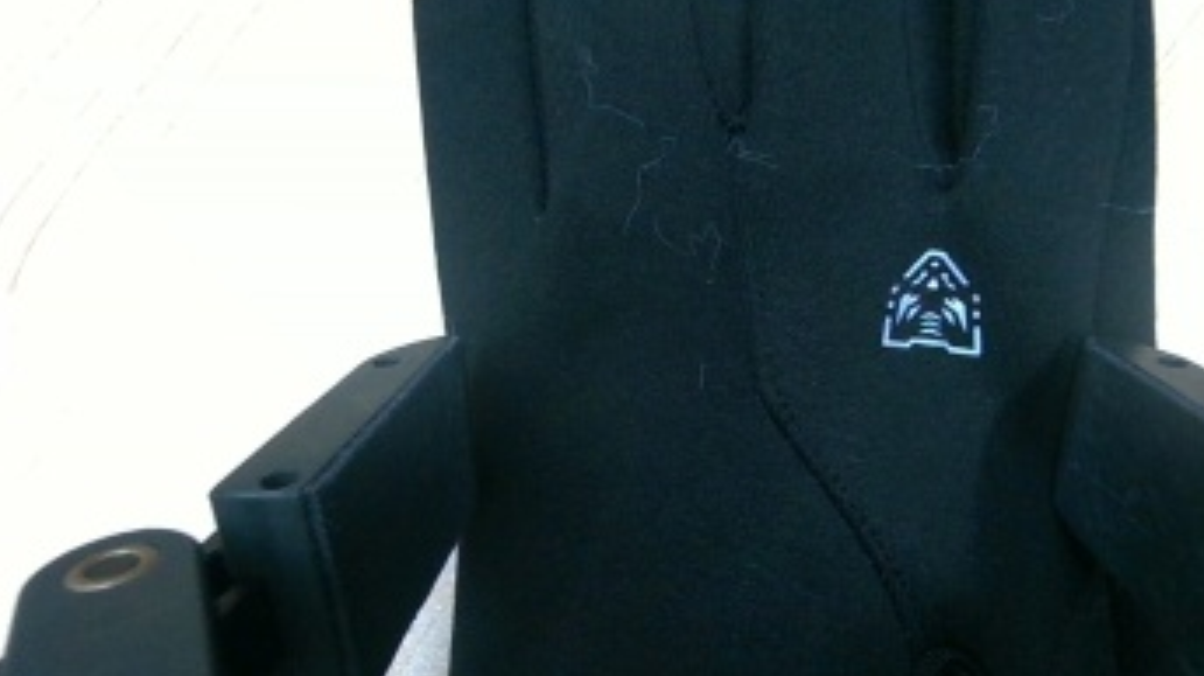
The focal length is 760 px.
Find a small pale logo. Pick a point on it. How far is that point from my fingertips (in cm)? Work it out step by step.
Where the fingertips would meet: pixel (781, 409), depth ≈ 11.2 cm
Small pale logo: pixel (932, 313), depth ≈ 10.3 cm
Forward = object depth - fingertip depth = 10.3 - 11.2 = -0.9 cm
Right of the fingertips ≈ 2.0 cm
Down from the fingertips ≈ -1.3 cm
Total distance = √(forward² + right² + down²) = √((-0.9)² + 2.0² + (-1.3)²) = 2.5 cm
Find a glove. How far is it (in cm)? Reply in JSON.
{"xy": [792, 180], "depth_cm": 10.6}
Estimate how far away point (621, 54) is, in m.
0.110
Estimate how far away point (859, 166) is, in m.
0.106
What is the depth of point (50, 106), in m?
0.123
